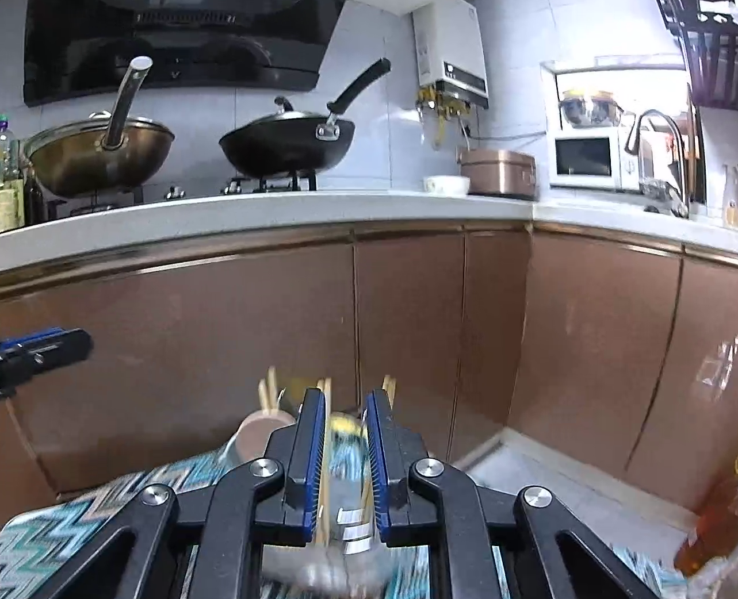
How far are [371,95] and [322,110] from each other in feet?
0.756

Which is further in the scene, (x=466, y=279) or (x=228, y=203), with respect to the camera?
(x=466, y=279)

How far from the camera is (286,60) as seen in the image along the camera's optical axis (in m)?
0.863

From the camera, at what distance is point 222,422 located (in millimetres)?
484

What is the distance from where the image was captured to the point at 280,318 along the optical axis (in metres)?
0.513

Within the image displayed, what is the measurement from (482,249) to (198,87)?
912 mm

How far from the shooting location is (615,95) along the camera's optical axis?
1000 mm

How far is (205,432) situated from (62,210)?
531mm

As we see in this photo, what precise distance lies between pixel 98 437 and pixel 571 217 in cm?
110.0

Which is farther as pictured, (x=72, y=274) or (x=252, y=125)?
(x=252, y=125)

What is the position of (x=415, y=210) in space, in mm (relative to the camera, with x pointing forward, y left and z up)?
(626, -85, 162)

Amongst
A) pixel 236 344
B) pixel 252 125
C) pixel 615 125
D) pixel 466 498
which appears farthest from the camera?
pixel 615 125

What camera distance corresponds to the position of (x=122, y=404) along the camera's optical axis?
384mm

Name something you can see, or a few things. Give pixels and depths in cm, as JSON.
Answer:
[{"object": "chopsticks", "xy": [270, 395], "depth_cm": 28.4}, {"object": "pinkish-brown round spoon bowl", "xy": [257, 435], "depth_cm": 25.1}, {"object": "metal cup", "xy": [337, 550], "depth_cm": 21.4}, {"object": "black frying pan", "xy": [288, 144], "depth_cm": 66.6}, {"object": "gold wok", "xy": [98, 153], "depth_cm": 43.1}, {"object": "white kitchen counter", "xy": [222, 217], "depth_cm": 42.4}]

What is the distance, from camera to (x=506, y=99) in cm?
139.5

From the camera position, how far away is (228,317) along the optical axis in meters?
0.462

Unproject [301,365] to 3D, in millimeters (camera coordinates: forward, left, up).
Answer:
(552, 108, -105)

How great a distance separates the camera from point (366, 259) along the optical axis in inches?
23.24
